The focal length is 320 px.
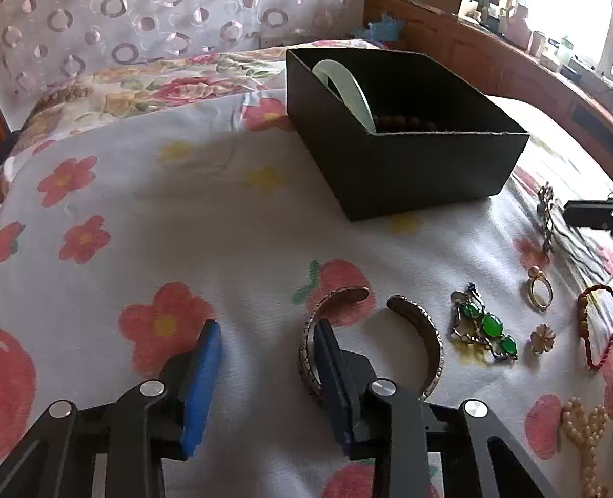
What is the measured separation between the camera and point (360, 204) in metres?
0.161

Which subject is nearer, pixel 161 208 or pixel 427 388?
pixel 427 388

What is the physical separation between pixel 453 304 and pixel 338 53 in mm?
190

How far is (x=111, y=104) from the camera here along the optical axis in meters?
0.730

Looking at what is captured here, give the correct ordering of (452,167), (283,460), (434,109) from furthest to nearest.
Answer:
(434,109), (452,167), (283,460)

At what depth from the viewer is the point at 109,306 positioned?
0.126 m

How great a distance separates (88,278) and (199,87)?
0.903 meters

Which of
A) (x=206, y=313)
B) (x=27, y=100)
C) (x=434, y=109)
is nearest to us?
(x=206, y=313)

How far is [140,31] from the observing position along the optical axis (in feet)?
4.187

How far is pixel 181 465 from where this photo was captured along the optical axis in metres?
0.090

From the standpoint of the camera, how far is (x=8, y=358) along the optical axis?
9.7cm

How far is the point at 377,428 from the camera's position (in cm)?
6.9

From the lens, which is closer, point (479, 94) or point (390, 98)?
point (479, 94)

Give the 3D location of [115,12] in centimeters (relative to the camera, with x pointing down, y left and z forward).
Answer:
(-130.9, 98.6, 111.0)

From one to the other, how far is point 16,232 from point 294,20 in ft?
6.727

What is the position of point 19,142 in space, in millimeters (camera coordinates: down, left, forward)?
(-322, 824, 591)

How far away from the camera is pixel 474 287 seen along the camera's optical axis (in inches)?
5.92

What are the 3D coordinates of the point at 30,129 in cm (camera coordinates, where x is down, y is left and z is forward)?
(-37.6, 82.7, 63.2)

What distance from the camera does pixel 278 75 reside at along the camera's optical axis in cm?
87.7

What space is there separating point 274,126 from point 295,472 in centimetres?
21.9

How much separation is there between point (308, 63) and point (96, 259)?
193 mm

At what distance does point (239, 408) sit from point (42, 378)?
9.5 centimetres

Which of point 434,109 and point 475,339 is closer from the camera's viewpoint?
point 475,339
